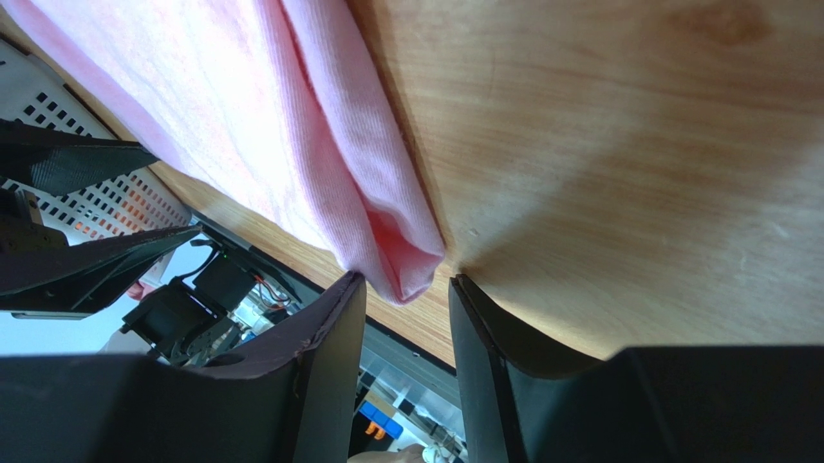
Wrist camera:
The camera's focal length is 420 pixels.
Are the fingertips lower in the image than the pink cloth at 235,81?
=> Yes.
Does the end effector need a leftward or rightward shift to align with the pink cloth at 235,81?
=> Pretty sure it's left.
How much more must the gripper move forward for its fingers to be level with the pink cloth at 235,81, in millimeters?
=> 19 millimeters from the fingertips.
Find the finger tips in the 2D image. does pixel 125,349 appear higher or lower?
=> Pixel 125,349 is lower in the 2D image.
